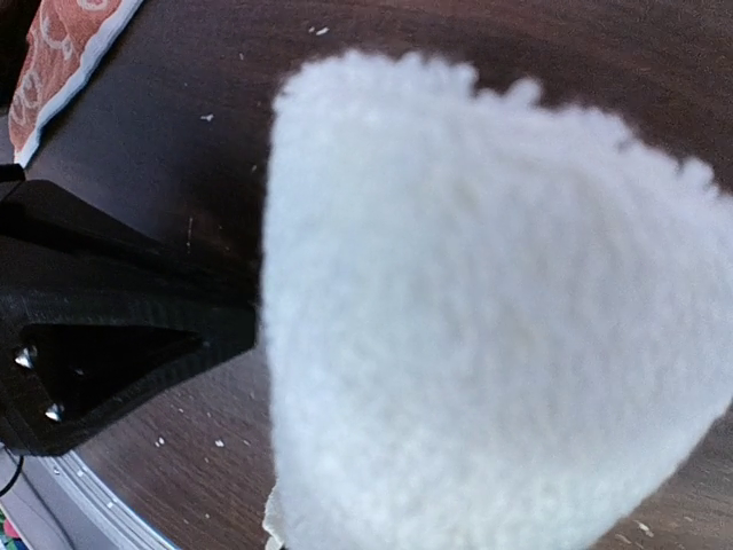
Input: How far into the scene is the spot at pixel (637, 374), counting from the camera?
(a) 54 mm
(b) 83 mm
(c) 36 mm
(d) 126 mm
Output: b
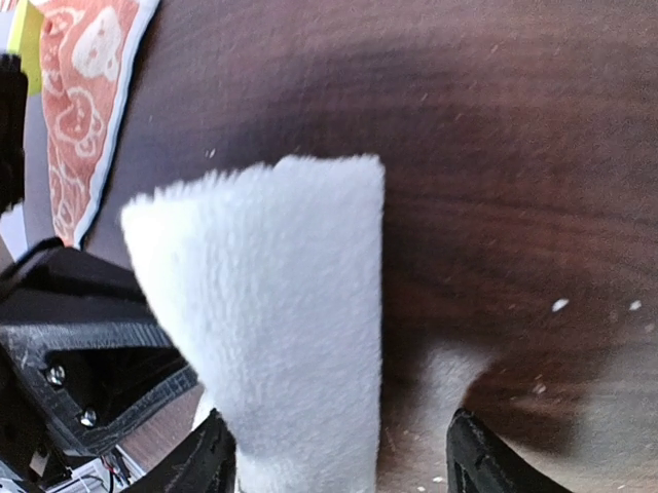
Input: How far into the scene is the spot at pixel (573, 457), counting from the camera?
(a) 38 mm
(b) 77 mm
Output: b
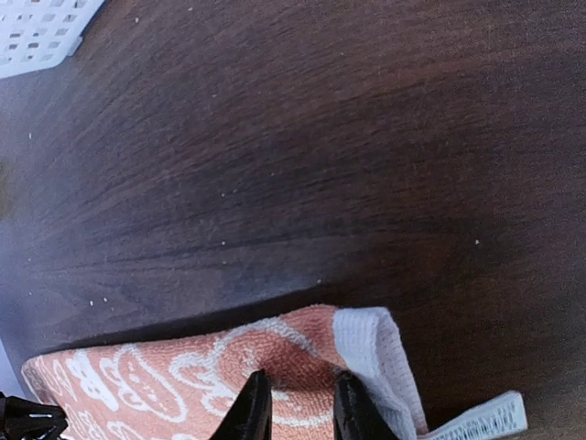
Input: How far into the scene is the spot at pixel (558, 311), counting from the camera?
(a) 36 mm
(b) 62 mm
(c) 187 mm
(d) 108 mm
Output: b
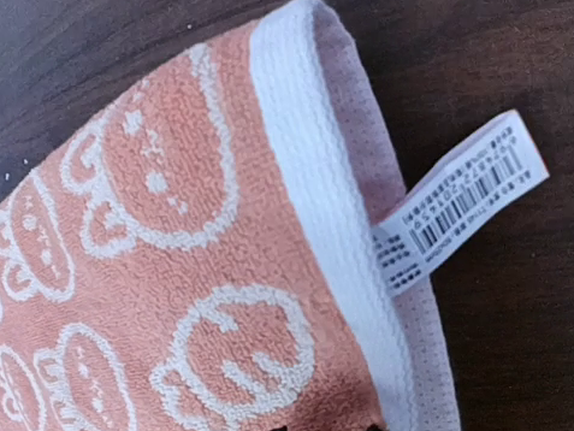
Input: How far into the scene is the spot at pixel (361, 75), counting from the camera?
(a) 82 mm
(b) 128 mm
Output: a
